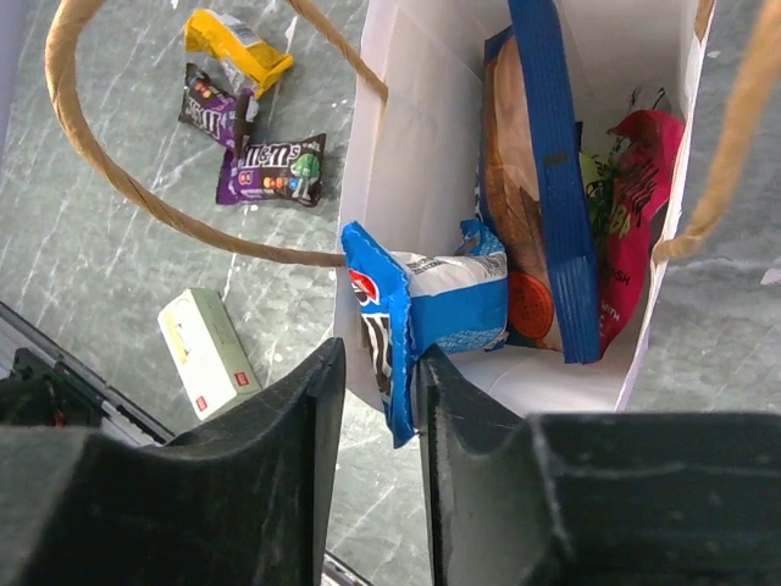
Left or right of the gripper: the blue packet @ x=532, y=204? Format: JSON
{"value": "right"}
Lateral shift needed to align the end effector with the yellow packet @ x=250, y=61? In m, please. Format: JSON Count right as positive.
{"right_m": -0.127}
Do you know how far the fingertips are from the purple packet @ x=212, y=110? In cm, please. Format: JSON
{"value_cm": 36.8}
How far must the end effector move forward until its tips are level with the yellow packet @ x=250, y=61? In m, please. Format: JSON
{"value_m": 0.333}
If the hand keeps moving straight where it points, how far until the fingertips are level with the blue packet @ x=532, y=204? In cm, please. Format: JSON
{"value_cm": 6.4}
